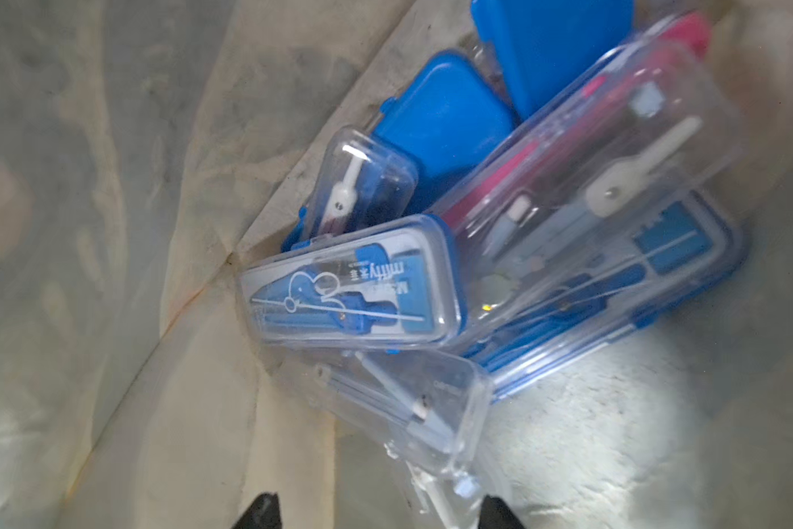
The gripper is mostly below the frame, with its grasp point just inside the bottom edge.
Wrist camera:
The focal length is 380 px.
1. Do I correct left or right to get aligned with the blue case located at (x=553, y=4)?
Going by the photo, right.
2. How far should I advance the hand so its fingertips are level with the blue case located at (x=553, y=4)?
Estimated 0.092 m.
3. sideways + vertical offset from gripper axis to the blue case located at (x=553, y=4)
It's 0.054 m right and 0.112 m up in the gripper's frame.
